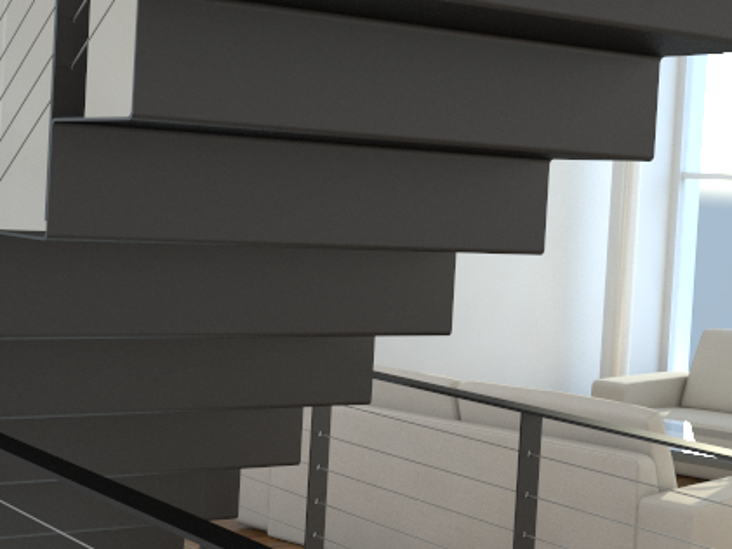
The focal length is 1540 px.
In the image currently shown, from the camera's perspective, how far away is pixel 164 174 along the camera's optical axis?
2.24m

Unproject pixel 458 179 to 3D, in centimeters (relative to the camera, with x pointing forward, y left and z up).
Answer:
(255, -15, 16)

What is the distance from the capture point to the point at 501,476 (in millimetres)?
4229

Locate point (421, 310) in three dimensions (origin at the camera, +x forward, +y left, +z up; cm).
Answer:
(283, -10, -7)

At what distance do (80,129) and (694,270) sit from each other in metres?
7.02

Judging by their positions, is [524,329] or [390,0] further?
[524,329]

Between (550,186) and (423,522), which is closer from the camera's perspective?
(423,522)

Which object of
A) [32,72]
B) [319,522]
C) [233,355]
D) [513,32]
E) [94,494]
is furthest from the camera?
[32,72]

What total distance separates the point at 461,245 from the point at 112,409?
705 millimetres

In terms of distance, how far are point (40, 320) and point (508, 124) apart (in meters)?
0.79

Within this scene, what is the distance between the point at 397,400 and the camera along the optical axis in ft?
15.0

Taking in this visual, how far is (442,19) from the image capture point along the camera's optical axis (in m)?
2.10

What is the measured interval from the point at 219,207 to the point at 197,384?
0.64 metres

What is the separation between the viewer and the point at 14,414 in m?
2.65

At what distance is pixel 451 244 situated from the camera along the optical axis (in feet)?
8.37

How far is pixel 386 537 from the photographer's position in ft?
14.7

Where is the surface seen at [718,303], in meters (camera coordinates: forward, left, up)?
(8.70, -1.99, -0.16)

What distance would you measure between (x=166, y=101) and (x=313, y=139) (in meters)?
0.40

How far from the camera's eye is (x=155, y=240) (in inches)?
88.1

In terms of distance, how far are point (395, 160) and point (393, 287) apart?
0.38 meters

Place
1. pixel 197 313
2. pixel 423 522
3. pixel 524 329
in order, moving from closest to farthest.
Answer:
1. pixel 197 313
2. pixel 423 522
3. pixel 524 329

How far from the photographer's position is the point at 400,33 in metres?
2.16
